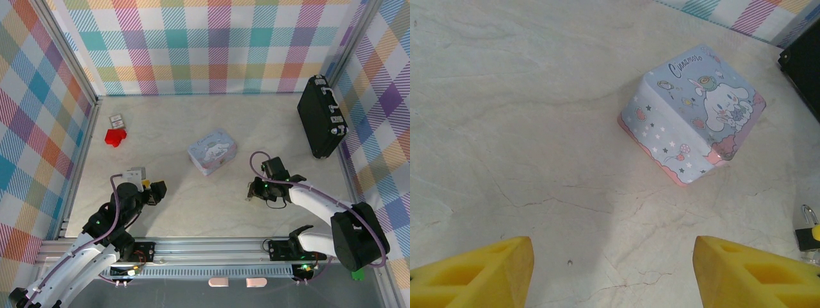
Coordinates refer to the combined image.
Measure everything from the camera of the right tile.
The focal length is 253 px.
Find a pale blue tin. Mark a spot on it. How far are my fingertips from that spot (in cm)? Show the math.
Where the fingertips would meet: at (613, 250), depth ≈ 9.3 cm
Pale blue tin: at (692, 115), depth ≈ 26.7 cm
Forward = object depth - fingertip depth = 26.7 - 9.3 = 17.4 cm
Right of the fingertips ≈ 8.5 cm
Down from the fingertips ≈ -7.7 cm
Distance = √(forward² + right² + down²) = √(17.4² + 8.5² + (-7.7)²) = 20.8 cm
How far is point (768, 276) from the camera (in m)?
0.072
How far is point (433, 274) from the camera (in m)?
0.064
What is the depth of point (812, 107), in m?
0.589
